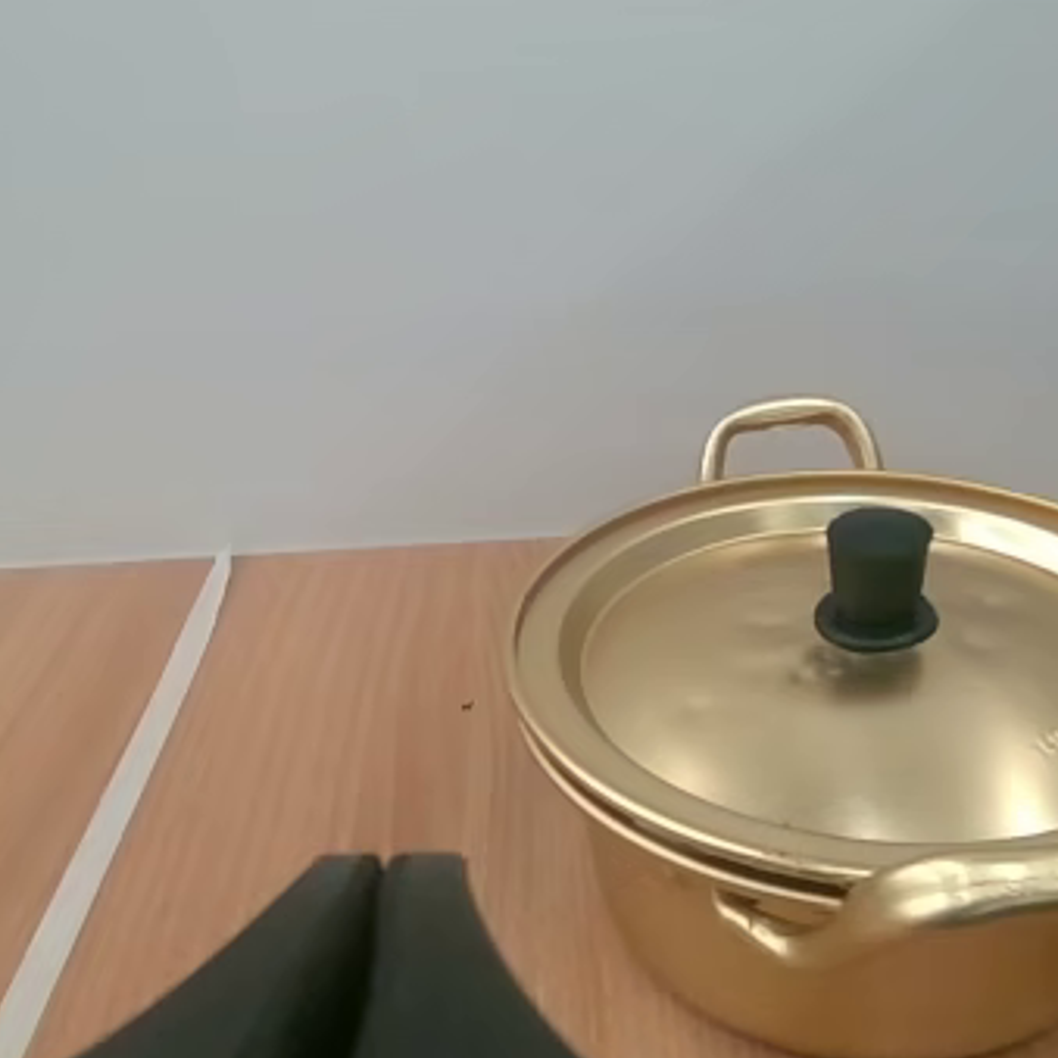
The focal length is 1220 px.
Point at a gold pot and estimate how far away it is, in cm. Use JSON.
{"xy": [897, 734], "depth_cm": 25.0}
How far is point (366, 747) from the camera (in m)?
0.38
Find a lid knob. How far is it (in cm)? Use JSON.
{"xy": [875, 610], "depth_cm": 27.1}
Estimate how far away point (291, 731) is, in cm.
39.2
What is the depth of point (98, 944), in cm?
31.5
